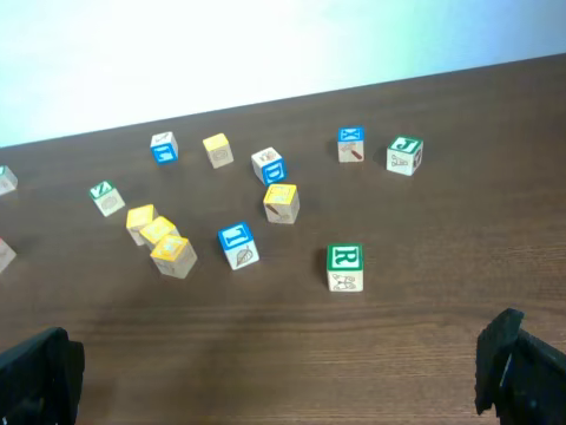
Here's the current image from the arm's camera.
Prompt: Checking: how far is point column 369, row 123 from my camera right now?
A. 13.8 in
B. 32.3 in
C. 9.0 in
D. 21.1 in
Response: D

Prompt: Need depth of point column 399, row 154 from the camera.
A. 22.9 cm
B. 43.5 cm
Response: B

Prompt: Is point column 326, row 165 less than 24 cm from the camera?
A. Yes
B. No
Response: B

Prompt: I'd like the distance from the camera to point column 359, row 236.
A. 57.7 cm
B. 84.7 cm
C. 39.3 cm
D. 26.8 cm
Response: C

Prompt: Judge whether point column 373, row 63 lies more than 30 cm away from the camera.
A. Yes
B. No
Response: A

